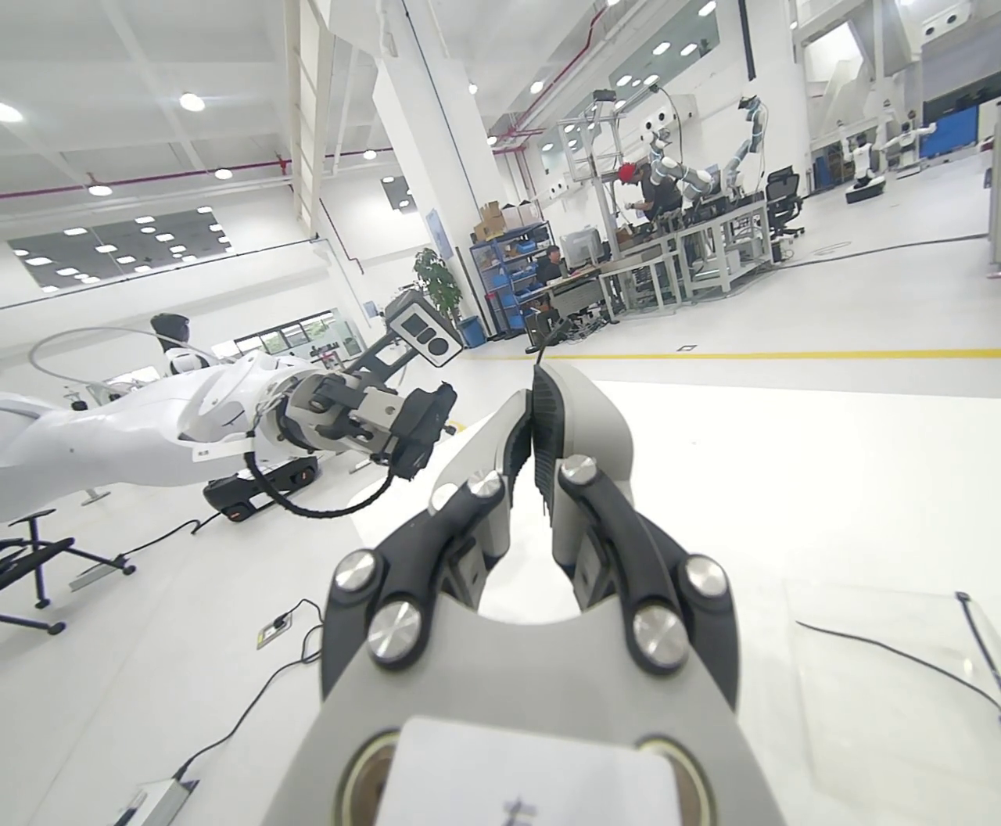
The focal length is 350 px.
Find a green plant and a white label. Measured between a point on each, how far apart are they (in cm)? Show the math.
Green plant: at (435, 279), depth ≈ 567.7 cm
White label: at (453, 773), depth ≈ 4.5 cm
Difference in the image plane ≈ 236.0 cm
Depth difference = 567.7 - 4.5 = 563.2 cm
Total distance = √(difference in the image plane² + depth difference²) = √(236.0² + 563.2²) = 610.6 cm
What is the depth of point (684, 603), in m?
0.066
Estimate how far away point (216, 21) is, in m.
4.329
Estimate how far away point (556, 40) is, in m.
5.773
